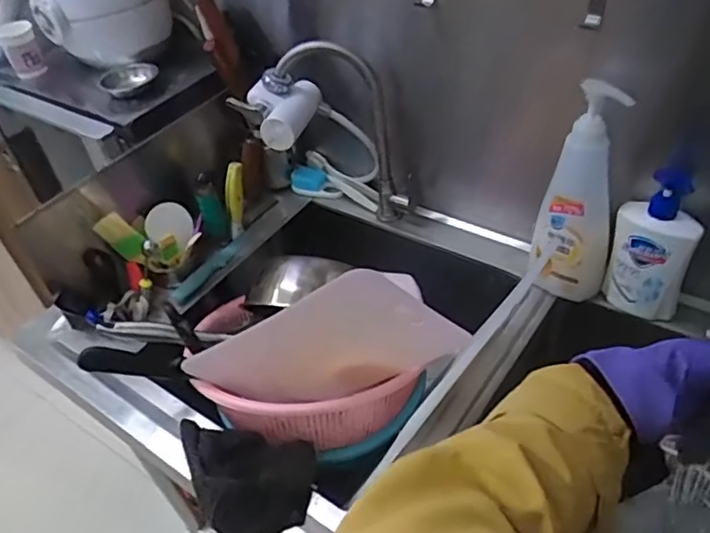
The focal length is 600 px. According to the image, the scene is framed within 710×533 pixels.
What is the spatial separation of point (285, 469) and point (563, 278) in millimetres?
428

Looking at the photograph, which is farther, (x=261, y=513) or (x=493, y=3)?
(x=493, y=3)

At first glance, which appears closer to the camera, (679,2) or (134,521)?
(679,2)

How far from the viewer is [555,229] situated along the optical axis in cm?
76.1

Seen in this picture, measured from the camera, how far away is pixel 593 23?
64.5 centimetres

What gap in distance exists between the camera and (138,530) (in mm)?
1867

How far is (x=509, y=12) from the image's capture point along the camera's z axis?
82.8 centimetres

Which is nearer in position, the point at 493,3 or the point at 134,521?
the point at 493,3

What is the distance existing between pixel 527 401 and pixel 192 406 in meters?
0.489

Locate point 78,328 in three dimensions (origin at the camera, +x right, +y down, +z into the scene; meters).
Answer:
(-0.404, 0.091, 0.879)

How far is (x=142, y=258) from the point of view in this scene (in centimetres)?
88.6

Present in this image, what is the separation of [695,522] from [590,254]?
32.4cm

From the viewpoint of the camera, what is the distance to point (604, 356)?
439 mm

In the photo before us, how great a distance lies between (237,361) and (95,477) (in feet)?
4.868

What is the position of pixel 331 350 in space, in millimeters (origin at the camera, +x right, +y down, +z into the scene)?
(-27, 96, 690)

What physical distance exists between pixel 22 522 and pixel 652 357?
6.286 ft

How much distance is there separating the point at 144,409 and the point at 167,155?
18.64 inches

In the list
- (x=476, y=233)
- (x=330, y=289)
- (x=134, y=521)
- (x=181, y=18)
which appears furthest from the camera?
(x=134, y=521)

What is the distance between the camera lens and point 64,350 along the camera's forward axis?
2.792ft

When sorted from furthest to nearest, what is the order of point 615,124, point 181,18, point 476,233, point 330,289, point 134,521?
point 134,521, point 181,18, point 476,233, point 615,124, point 330,289

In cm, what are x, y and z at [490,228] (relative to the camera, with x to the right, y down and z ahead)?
(21.5, -6.1, 95.6)

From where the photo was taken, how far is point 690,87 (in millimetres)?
644

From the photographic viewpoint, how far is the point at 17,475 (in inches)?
71.39
